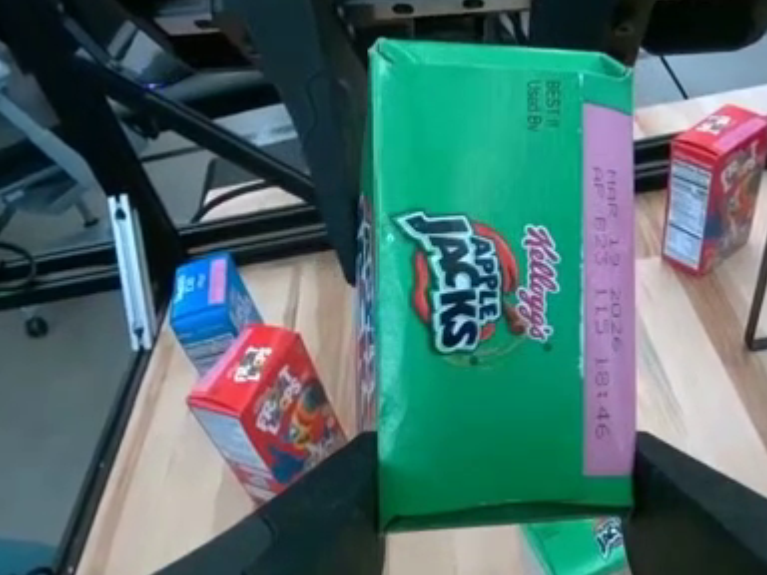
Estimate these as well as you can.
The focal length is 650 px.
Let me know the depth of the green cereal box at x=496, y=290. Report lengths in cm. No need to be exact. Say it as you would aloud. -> Nine centimetres
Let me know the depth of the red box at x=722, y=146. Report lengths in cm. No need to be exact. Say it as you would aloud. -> Forty-nine centimetres
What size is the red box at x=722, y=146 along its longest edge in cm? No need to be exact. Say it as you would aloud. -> Fourteen centimetres
